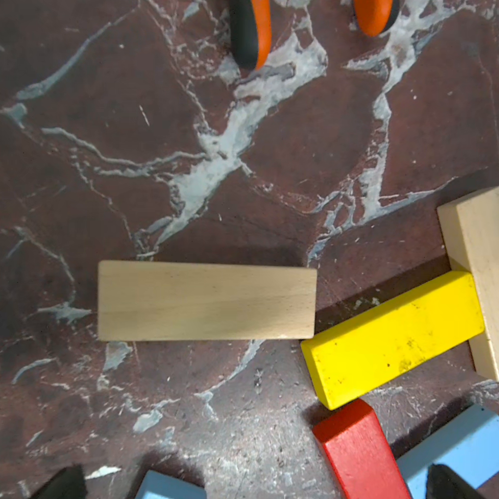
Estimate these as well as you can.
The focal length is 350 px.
Q: Hey, how wide's the plain-wood bar @ x=207, y=300?
A: 29 mm
Q: What is the real-world size of the plain-wood bar @ x=207, y=300 at its longest?
A: 90 mm
